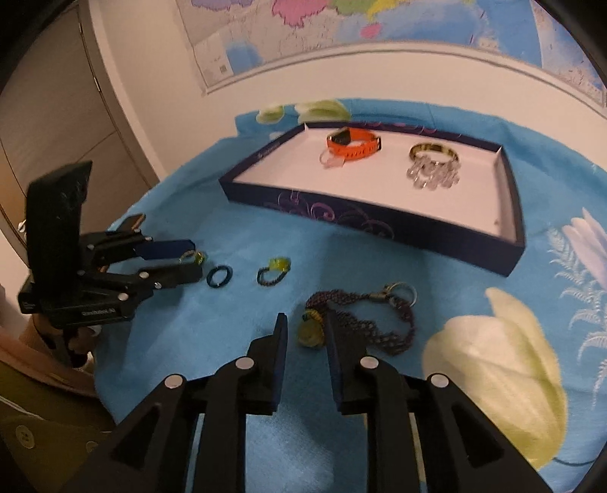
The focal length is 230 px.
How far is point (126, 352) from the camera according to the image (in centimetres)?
15.3

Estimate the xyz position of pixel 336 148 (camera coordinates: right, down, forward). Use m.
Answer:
(0.039, -0.138, 0.257)

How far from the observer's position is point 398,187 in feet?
0.67

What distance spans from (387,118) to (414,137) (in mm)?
101

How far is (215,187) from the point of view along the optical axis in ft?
1.00

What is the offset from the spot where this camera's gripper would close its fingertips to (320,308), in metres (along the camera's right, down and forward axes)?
(0.009, -0.008, 0.016)

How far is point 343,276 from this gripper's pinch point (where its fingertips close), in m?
0.05

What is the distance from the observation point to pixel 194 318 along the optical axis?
163 mm

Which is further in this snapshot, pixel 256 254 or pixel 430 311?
pixel 256 254

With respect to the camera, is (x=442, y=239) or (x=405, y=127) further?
(x=405, y=127)

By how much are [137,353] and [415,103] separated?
47.9 cm

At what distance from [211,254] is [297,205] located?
0.303 feet

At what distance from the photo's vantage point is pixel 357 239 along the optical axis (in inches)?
6.91

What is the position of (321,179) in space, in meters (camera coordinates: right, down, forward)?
(0.019, -0.091, 0.244)

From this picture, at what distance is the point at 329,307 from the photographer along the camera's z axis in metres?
0.14

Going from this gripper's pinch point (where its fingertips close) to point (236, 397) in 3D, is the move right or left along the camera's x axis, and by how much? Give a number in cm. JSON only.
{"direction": "left", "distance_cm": 2.2}

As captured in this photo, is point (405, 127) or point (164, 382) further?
point (405, 127)

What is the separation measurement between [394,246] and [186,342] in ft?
0.56

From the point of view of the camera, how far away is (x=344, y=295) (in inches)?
5.77

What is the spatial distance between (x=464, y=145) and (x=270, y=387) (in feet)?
1.02

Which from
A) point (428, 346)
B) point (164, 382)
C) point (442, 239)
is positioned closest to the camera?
point (164, 382)

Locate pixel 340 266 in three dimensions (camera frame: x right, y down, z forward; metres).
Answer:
(0.025, 0.002, 0.163)

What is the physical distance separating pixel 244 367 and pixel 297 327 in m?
0.07

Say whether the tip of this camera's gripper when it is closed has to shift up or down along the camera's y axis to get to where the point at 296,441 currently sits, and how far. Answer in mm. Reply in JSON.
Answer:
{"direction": "down", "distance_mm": 56}

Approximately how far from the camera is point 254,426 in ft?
0.34

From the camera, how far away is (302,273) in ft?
0.55

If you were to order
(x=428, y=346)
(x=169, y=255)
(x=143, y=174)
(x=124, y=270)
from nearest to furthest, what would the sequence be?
(x=428, y=346)
(x=169, y=255)
(x=124, y=270)
(x=143, y=174)
